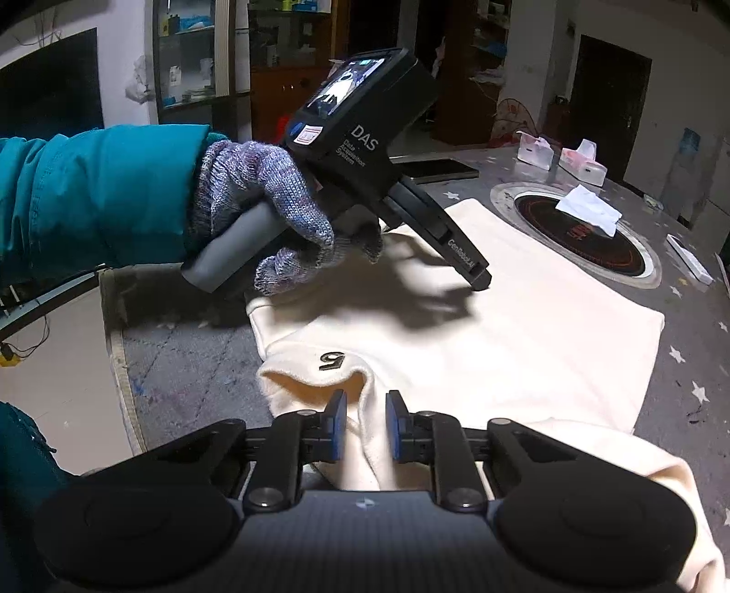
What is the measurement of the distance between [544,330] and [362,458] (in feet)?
0.615

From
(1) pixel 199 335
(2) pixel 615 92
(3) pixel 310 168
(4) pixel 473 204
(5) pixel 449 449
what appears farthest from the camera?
(2) pixel 615 92

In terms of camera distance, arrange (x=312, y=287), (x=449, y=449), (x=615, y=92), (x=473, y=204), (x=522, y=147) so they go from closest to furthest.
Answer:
(x=449, y=449)
(x=312, y=287)
(x=473, y=204)
(x=522, y=147)
(x=615, y=92)

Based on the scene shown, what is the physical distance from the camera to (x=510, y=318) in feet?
0.841

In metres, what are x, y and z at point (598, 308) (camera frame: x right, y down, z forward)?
(0.228, -0.007, 0.275)

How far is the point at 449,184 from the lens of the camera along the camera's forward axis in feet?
1.624

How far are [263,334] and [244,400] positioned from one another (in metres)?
0.051

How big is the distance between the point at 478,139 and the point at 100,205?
429.2 cm

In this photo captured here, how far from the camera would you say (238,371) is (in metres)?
0.209

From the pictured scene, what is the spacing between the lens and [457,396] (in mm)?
199

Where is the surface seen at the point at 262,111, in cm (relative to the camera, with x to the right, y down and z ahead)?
(-65.2, -130.2, 180.0)

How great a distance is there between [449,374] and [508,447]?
0.141 meters

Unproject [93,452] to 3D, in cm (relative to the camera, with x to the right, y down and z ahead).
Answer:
(-89.3, 44.8, 77.7)

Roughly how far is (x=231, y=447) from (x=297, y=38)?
269.0cm

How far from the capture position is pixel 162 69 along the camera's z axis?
1050mm

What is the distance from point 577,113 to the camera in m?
3.288

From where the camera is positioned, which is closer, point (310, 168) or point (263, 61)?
point (310, 168)

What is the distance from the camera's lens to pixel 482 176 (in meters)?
0.554

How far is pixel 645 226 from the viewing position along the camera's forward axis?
52.7cm

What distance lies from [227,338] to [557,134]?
4602 mm

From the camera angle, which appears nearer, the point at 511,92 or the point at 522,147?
the point at 522,147

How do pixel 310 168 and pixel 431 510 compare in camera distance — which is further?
pixel 310 168

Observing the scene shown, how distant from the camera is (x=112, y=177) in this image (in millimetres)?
155
